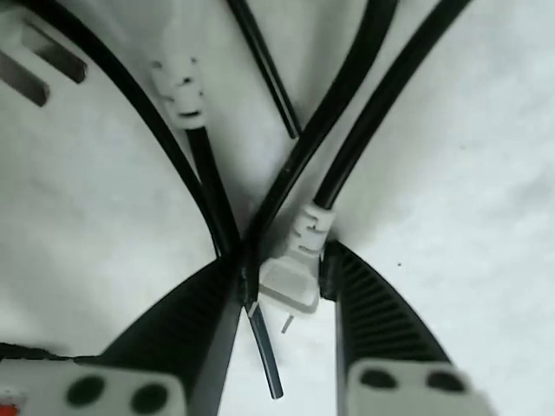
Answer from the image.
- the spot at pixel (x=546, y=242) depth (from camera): 0.105 m.
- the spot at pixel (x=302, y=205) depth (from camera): 0.113 m.
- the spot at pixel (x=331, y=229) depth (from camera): 0.115 m.
